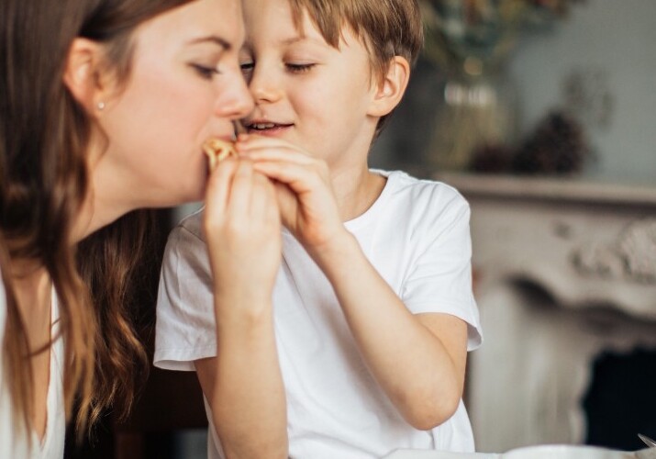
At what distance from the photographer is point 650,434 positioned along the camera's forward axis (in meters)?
3.01

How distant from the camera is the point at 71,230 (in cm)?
107

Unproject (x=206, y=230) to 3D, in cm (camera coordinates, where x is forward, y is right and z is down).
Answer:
(107, -14, 0)

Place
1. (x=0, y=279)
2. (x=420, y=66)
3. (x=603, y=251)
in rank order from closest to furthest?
1. (x=0, y=279)
2. (x=603, y=251)
3. (x=420, y=66)

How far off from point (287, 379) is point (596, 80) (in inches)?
75.6

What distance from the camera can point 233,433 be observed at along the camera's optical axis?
3.76ft

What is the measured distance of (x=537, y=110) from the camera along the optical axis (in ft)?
9.86

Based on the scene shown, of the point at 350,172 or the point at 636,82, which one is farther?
the point at 636,82

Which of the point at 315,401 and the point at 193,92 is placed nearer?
the point at 193,92

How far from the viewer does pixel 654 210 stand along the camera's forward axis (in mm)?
2582

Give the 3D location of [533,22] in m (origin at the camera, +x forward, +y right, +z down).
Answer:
(2.93, 0.63, -0.63)

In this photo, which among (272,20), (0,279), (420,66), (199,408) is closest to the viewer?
(0,279)

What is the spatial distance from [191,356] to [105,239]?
0.69ft

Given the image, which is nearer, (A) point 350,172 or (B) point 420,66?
(A) point 350,172

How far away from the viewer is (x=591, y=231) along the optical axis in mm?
2693

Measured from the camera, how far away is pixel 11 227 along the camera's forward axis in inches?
40.4

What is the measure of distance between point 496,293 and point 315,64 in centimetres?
182

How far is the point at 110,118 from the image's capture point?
3.46 ft

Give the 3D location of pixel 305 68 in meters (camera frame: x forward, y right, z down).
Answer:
(1.28, -0.03, -0.22)

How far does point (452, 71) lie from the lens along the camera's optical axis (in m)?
2.95

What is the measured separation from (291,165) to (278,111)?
183 mm

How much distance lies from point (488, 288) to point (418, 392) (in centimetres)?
181

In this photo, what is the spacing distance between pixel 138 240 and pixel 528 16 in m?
1.88
